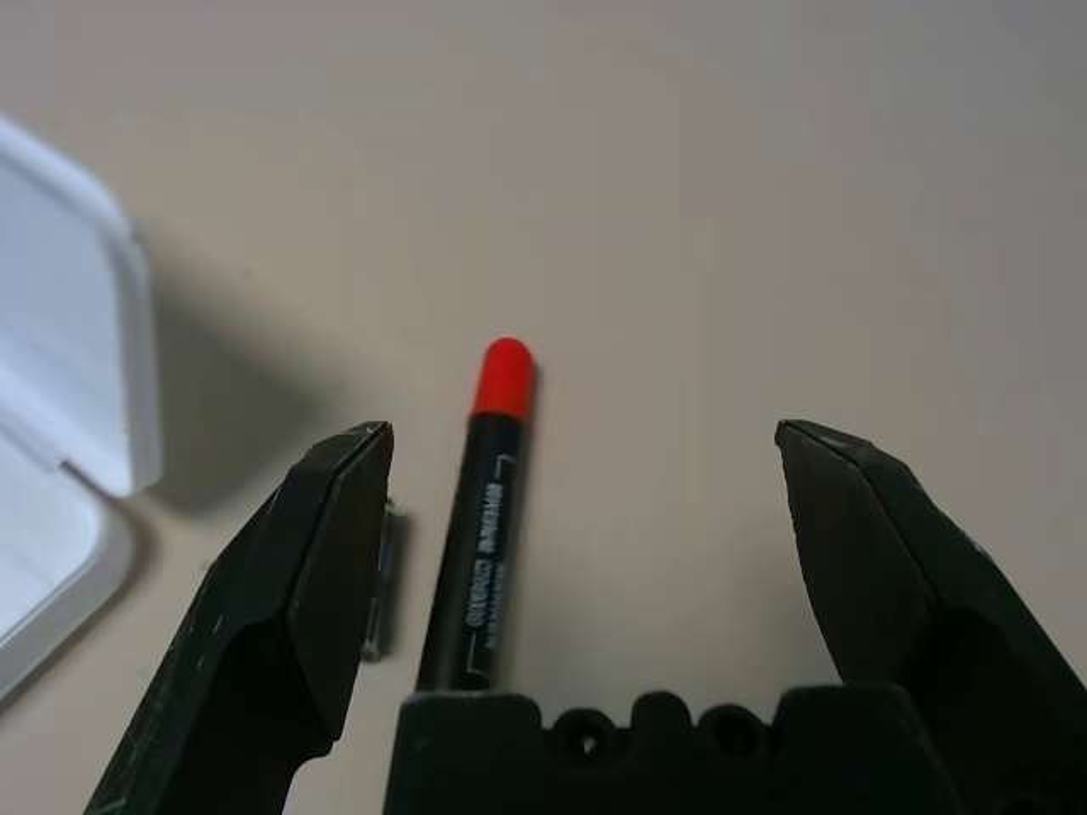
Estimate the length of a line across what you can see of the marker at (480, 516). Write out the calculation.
Actual size ≈ 1.7 cm
Opposite edges: (452, 511), (510, 523)
Size in the image = sqrt((510 - 452)^2 + (523 - 511)^2) = 59 px
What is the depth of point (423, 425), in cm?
22.1
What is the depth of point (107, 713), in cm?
16.9
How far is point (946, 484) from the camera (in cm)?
22.2
